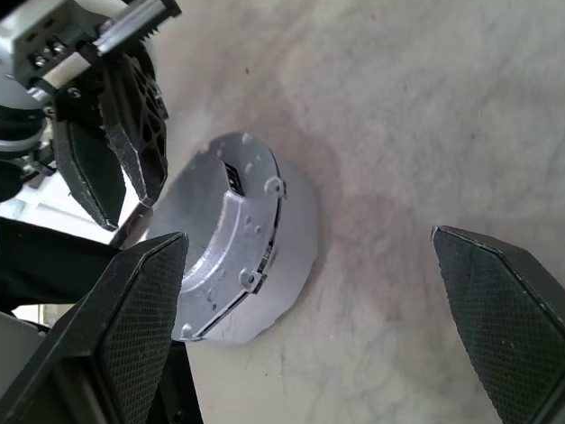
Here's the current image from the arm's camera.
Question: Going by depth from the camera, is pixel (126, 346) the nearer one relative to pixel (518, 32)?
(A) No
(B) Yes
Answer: B

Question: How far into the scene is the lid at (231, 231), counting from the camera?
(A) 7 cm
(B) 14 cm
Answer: B

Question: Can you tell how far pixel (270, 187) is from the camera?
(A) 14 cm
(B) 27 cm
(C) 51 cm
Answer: A

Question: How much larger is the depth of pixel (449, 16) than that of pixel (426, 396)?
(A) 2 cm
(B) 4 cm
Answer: B

